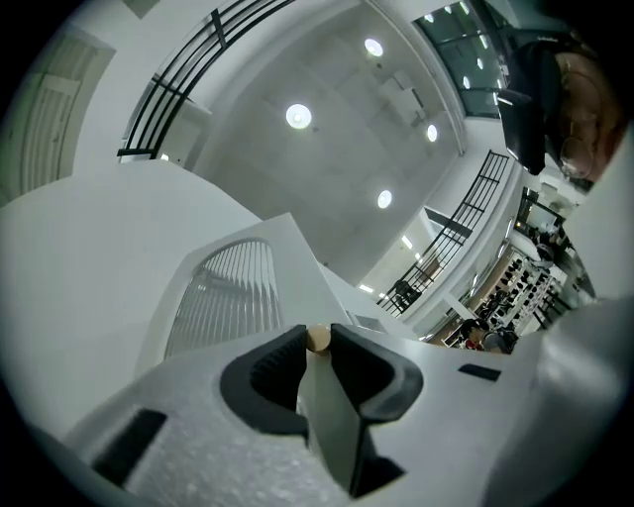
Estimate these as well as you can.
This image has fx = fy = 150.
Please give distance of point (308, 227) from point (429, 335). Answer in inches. 250.9 in
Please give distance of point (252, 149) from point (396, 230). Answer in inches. 206.8 in
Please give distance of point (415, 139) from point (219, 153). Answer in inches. 224.0 in
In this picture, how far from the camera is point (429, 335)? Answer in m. 4.774 m
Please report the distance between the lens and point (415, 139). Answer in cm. 359.1 cm
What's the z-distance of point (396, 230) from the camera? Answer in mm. 5102 mm
